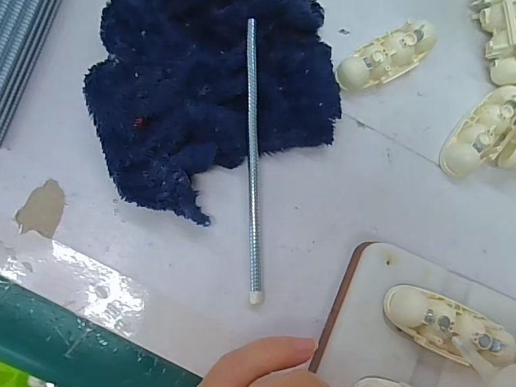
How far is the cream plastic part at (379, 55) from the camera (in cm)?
21.5
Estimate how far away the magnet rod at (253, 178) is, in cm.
19.7
